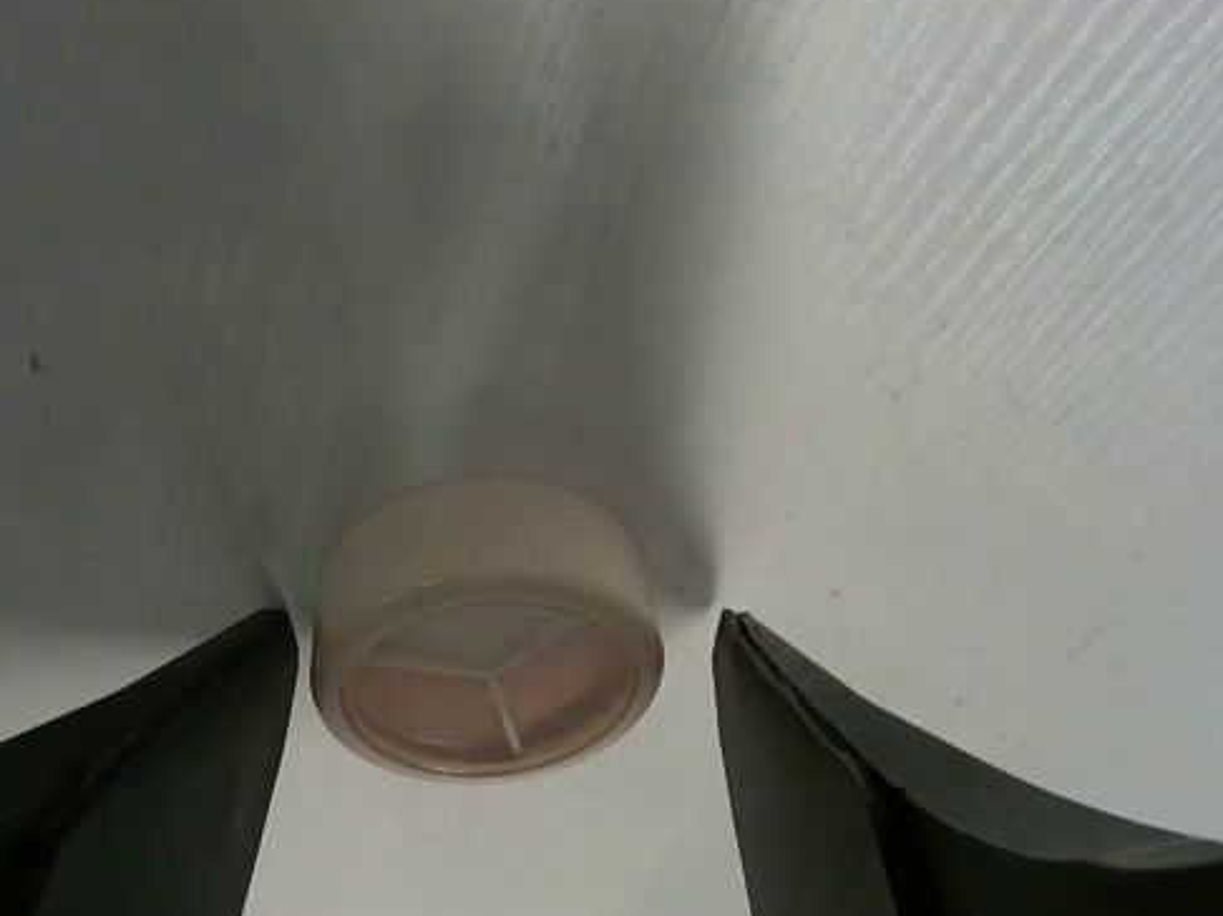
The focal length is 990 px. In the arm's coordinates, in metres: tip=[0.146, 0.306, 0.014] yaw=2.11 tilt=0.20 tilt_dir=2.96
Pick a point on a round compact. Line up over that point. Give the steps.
Round compact: at (484, 637)
Going straight down, the gripper lands at: (502, 630)
Gap right in the image ≈ -0.003 m
Gap up in the image ≈ 0.009 m
Image right, in the arm's axes = (cos(yaw), sin(yaw)) = (cos(2.11), sin(2.11)) = (-0.513, 0.858)
Image up, in the arm's axes = (-sin(yaw), cos(yaw)) = (-0.858, -0.513)
Move = gap right * image right + gap up * image up = -0.003 * (-0.513, 0.858) + 0.009 * (-0.858, -0.513) = (-0.006, -0.007) m
Goal = tip + move = (0.146, 0.306) + (-0.006, -0.007) = (0.140, 0.299) m
Distance to move = sqrt((-0.006)^2 + (-0.007)^2) = 0.009 m
Lined up before moving (within 0.02 m)? 0.009 < 0.02, so yes
